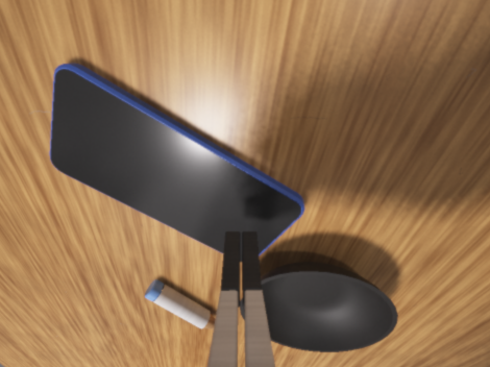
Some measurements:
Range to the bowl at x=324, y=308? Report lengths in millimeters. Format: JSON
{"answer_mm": 184}
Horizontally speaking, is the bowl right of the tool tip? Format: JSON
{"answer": true}
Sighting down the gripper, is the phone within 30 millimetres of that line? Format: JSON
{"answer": false}
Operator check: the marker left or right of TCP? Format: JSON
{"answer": "left"}
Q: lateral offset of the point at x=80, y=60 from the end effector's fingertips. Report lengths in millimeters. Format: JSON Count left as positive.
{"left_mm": 80}
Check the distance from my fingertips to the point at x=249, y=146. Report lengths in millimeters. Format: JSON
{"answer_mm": 52}
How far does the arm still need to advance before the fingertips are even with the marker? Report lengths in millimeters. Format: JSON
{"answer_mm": 25}
